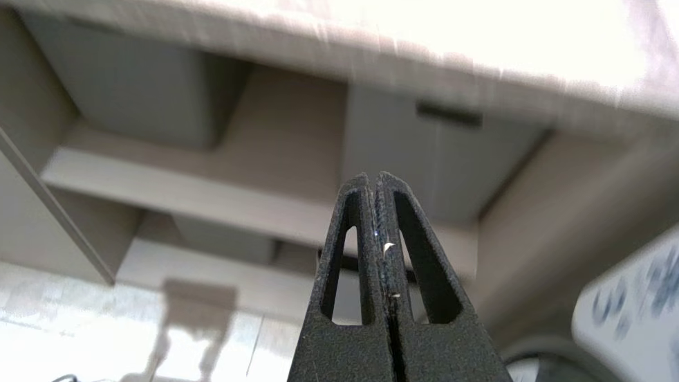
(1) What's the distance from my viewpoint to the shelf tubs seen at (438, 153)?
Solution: 58.0 centimetres
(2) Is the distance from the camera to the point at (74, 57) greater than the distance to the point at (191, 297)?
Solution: No
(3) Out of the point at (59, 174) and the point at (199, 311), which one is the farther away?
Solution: The point at (199, 311)
